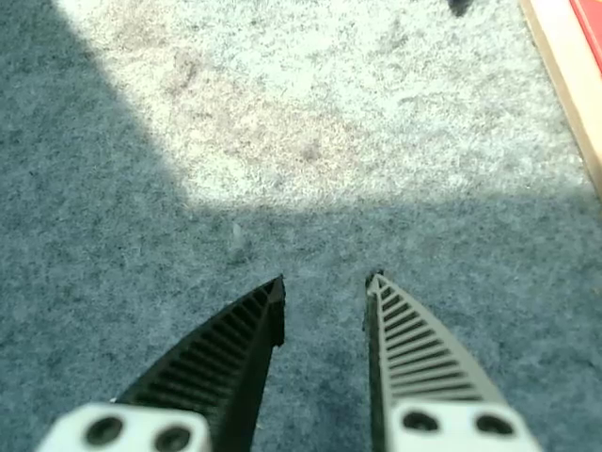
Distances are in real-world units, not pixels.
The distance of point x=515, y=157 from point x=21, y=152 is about 8 inches.
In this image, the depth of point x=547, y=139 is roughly 6 inches.
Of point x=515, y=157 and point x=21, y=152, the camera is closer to point x=515, y=157.
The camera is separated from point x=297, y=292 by 6 inches.
